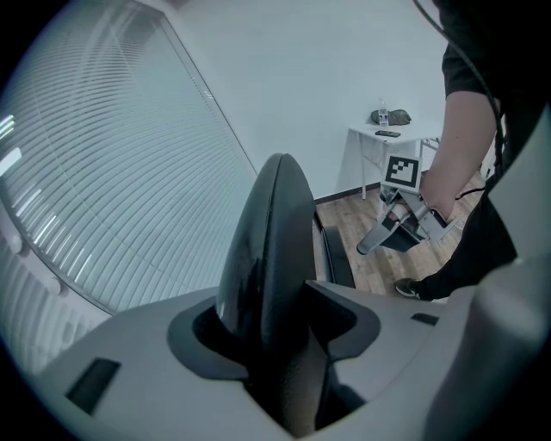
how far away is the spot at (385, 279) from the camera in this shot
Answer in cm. It's roughly 71.9 cm from the lens.
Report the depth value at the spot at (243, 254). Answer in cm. I'd say 7.3 cm.
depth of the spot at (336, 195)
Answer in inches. Somewhere near 56.9 in.
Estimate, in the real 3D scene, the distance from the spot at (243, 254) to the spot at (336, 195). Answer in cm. About 158.8 cm, straight-line.
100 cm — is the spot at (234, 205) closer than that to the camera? Yes
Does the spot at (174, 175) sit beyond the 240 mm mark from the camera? Yes
